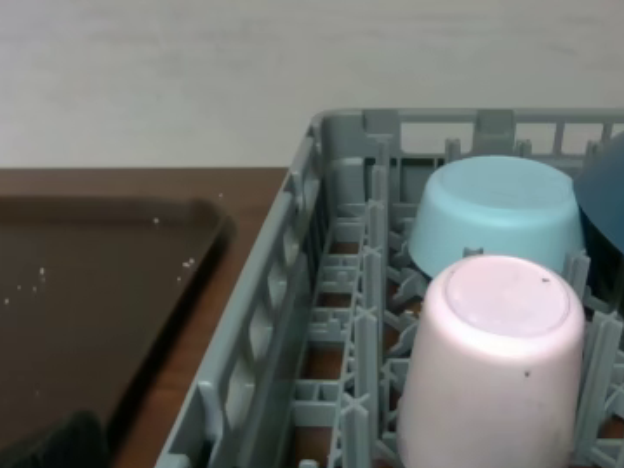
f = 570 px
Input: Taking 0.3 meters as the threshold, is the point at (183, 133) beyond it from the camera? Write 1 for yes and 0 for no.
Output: 1
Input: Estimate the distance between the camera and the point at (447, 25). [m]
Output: 0.535 meters from the camera.
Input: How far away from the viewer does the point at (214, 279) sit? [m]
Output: Roughly 0.442 meters.
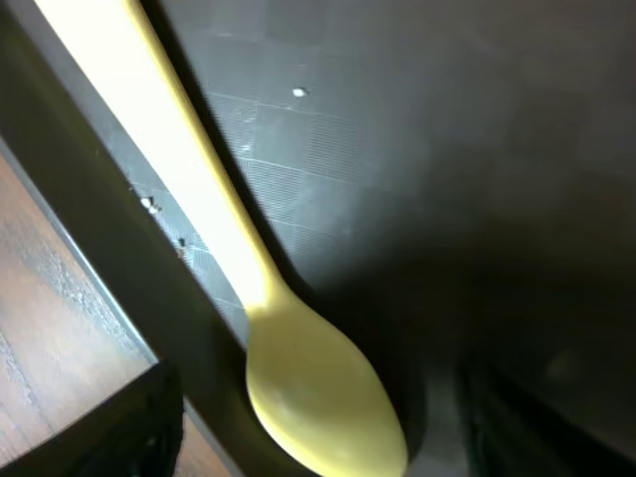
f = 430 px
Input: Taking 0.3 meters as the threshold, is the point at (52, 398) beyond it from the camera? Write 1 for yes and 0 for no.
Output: 0
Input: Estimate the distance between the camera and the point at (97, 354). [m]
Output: 0.133 meters from the camera.
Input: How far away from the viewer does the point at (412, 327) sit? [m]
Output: Roughly 0.097 meters.
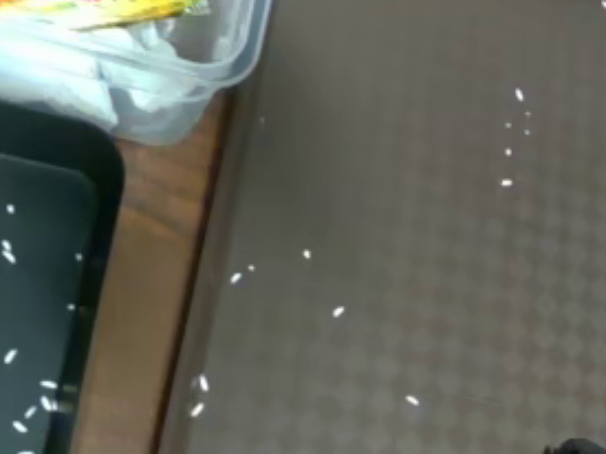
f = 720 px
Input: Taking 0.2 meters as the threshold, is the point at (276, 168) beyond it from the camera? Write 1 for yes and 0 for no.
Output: 1
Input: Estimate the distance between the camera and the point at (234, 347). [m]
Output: 0.346 meters from the camera.
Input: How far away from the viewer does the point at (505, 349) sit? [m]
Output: Roughly 0.394 meters.
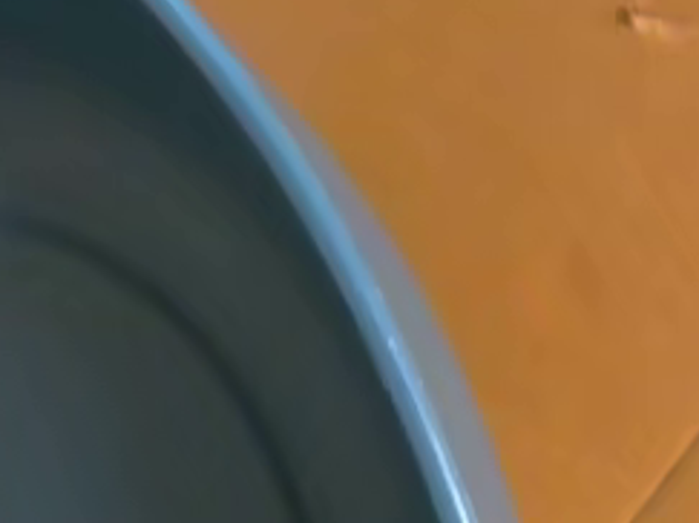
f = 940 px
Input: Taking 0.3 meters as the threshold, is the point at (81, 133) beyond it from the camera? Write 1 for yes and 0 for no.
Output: 0
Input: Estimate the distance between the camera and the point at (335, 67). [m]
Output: 0.419 meters from the camera.
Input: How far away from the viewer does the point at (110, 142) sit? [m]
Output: Roughly 0.131 meters.
